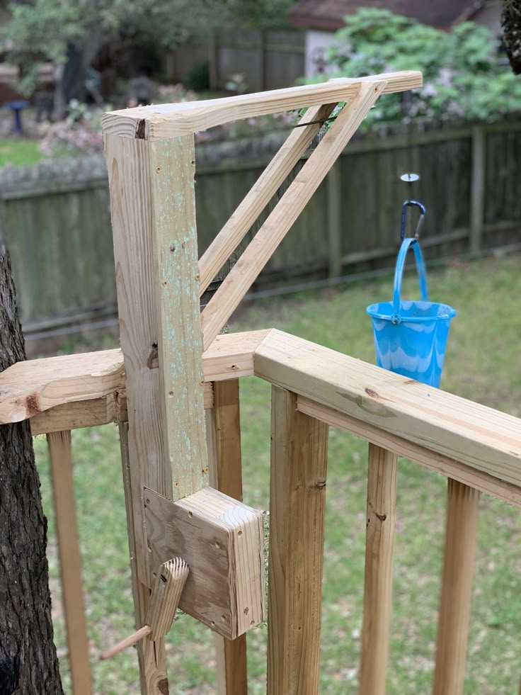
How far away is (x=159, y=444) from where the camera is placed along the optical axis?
114 cm

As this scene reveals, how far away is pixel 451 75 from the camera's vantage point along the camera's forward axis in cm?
889

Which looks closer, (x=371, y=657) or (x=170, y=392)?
(x=170, y=392)

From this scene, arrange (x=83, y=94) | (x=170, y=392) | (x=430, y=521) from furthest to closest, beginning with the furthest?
(x=83, y=94), (x=430, y=521), (x=170, y=392)

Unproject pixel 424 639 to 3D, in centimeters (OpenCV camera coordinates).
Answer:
(63, 113, 304)

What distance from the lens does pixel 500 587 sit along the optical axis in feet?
10.7

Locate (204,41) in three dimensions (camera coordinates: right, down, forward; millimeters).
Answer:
(-1366, -7425, 19062)

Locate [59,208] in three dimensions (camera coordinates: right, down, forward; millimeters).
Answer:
(-1457, -1007, 5699)

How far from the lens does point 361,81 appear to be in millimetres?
1148

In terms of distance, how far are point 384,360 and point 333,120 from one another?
1.25ft

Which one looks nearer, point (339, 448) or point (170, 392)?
point (170, 392)

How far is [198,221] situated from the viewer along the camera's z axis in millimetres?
6160

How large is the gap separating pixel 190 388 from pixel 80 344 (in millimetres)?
4963

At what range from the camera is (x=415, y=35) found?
7.73 metres

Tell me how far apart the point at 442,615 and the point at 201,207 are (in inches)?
208

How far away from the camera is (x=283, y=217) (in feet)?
3.81

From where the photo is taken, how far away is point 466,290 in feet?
21.5

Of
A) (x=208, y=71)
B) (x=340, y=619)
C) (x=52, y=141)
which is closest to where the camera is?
(x=340, y=619)

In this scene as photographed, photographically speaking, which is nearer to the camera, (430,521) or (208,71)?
(430,521)

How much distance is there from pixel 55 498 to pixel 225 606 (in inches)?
14.2

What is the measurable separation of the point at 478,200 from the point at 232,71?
12.9 metres

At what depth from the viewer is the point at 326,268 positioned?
279 inches

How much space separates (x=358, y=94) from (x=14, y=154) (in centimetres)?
1279
